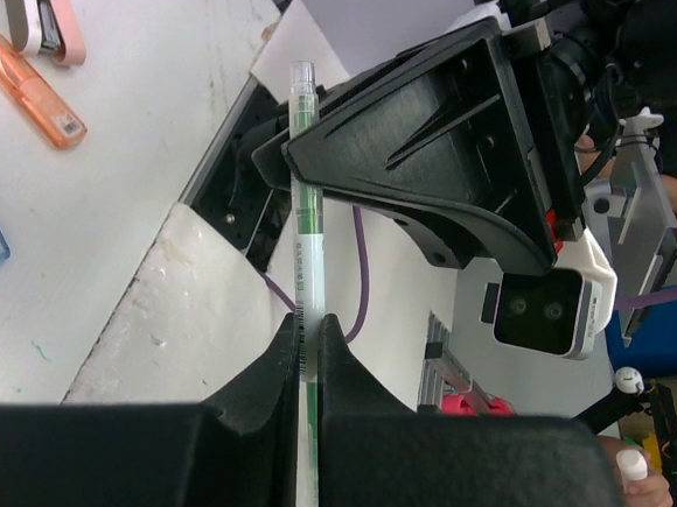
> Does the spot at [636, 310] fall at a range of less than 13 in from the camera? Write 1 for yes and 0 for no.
0
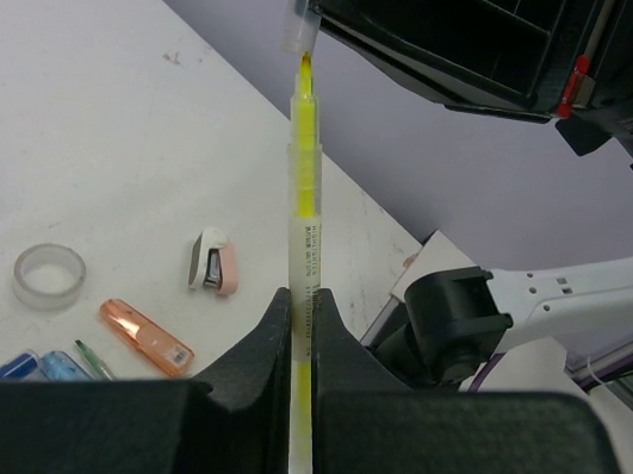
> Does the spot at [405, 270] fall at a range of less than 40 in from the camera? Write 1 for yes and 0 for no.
1
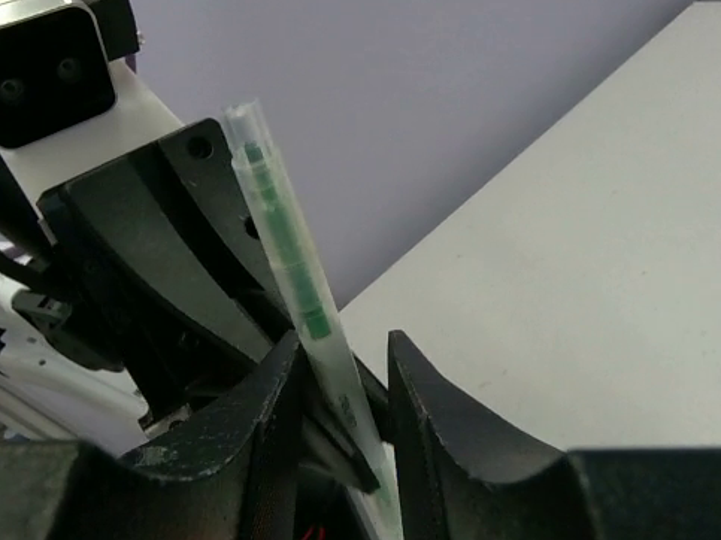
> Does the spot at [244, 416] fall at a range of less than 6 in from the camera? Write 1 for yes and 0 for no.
1
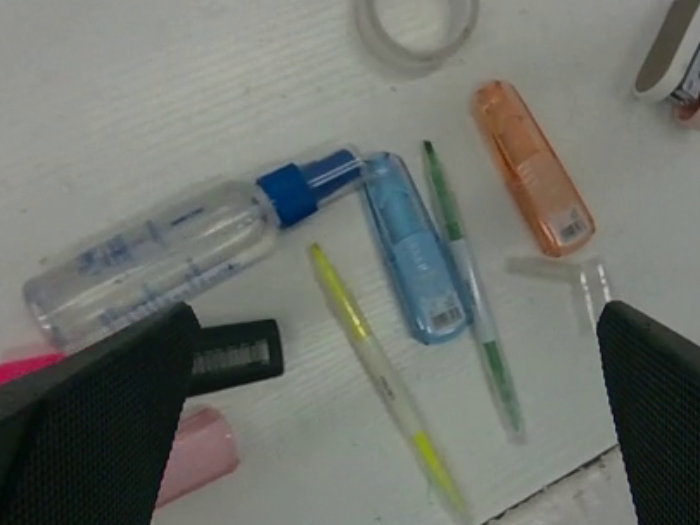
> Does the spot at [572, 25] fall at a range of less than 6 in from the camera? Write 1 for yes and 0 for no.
0
